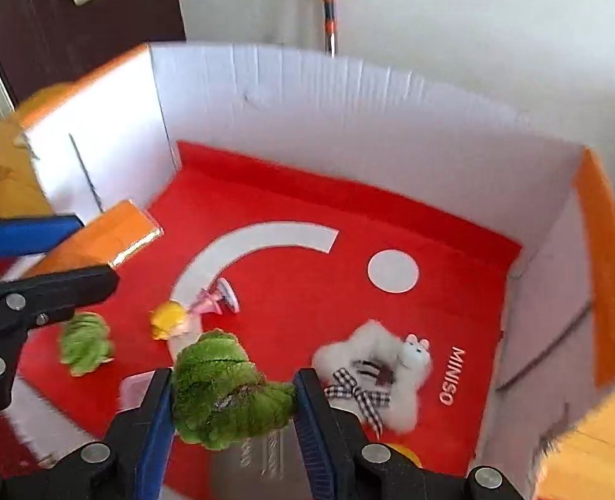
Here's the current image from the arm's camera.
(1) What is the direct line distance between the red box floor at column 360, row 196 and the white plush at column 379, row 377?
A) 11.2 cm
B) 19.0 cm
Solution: A) 11.2 cm
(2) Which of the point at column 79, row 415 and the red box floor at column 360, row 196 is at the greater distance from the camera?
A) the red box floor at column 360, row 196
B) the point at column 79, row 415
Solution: A) the red box floor at column 360, row 196
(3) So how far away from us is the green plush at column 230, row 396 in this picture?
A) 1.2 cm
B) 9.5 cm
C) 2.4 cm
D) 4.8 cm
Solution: B) 9.5 cm
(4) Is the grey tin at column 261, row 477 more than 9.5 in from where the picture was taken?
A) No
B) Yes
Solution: A) No
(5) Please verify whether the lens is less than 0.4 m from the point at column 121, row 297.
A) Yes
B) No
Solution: A) Yes
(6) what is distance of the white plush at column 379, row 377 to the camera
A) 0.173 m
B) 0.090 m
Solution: A) 0.173 m
